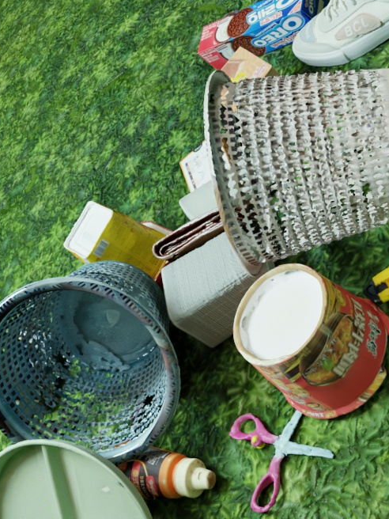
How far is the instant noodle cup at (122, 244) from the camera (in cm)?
101.4
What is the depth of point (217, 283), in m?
0.82
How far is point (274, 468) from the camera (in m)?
0.74
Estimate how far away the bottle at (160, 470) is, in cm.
81.7
